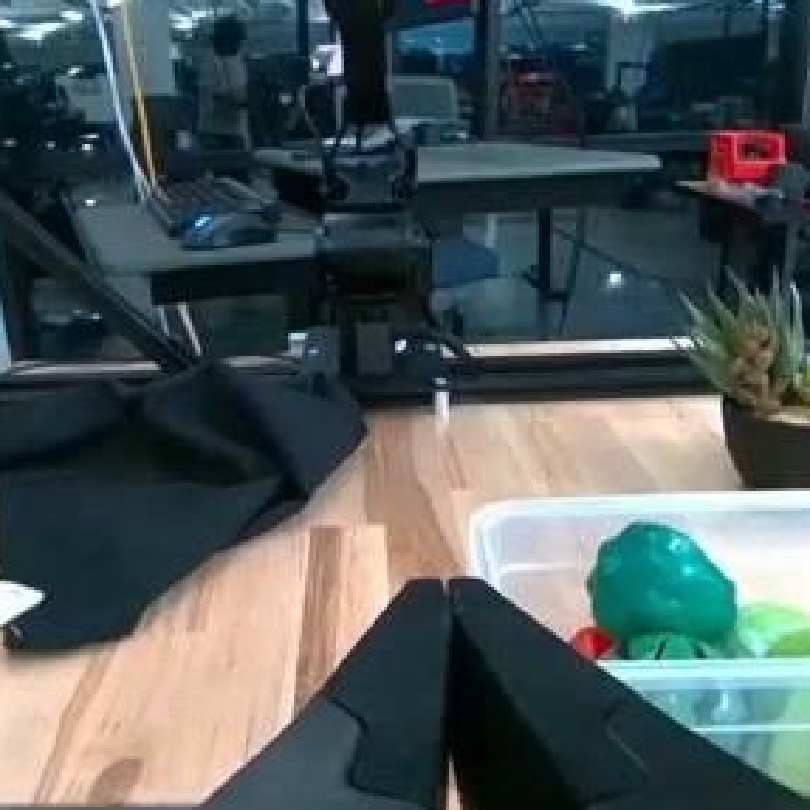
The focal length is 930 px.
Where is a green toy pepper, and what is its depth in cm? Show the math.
Position in the image: (661, 588)
Endpoints: (588, 582), (732, 582)
Size in pixels = 732 − 588 = 144 px
Real size ≈ 5.3 cm
Depth = focal length × real size / size in pixels = 930 × 5.3 / 144 = 34.2 cm
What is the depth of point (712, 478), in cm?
61.1
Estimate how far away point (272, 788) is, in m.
0.061
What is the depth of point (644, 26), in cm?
333.7
